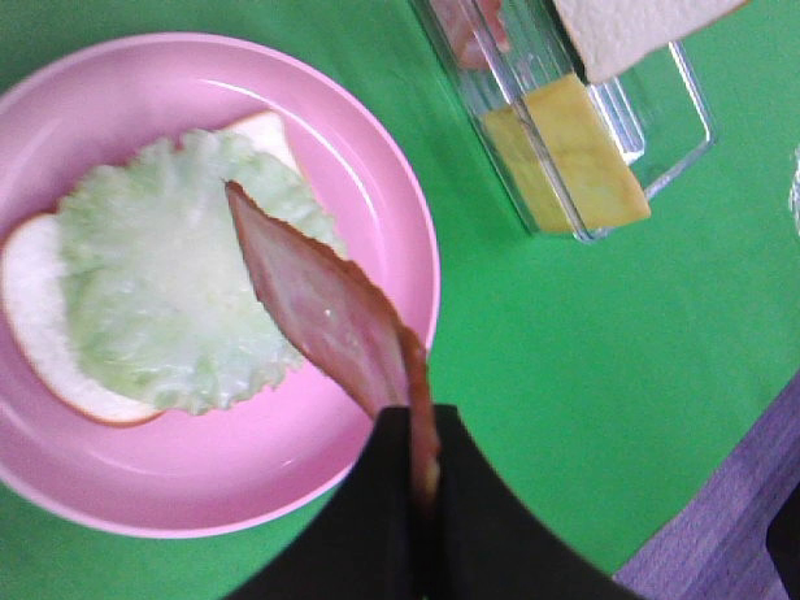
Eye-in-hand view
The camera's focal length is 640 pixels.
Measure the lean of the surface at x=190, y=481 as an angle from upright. 54 deg
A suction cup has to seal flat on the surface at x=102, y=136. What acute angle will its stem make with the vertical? 11 deg
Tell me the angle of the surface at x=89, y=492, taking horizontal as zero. 57 deg
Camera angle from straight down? 28 deg
